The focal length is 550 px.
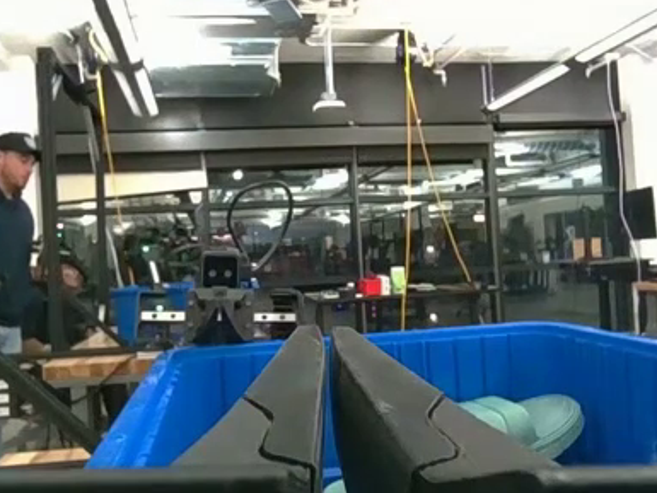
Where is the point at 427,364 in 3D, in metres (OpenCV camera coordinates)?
(0.107, 0.129, 0.619)

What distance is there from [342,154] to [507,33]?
1.725 m

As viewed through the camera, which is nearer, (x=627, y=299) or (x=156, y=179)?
(x=627, y=299)

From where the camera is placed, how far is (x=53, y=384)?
1.627m

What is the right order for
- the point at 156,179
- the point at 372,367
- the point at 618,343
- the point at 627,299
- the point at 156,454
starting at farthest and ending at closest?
the point at 156,179 > the point at 627,299 > the point at 618,343 > the point at 156,454 > the point at 372,367

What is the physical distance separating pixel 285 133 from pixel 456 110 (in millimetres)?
1653

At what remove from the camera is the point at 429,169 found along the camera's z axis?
210.79 inches

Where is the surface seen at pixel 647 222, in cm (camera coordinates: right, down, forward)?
(216.2, -16.0, 394.4)

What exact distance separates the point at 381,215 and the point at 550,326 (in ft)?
15.201

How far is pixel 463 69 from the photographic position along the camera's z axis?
5.497 meters

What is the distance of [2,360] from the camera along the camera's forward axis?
695 millimetres

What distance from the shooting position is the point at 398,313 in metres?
4.543

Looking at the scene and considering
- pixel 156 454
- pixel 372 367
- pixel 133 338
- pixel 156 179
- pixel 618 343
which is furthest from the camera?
pixel 156 179

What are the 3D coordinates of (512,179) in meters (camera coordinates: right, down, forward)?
(1.742, -0.632, 5.453)

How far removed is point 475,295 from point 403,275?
0.853 meters

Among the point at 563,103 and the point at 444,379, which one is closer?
the point at 444,379

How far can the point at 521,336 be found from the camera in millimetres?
639

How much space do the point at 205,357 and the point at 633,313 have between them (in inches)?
171.10

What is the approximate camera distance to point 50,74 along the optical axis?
197.4 centimetres

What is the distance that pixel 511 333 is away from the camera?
641mm

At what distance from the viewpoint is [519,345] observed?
25.10 inches

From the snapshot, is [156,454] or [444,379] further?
[444,379]

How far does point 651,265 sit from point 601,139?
2148 mm
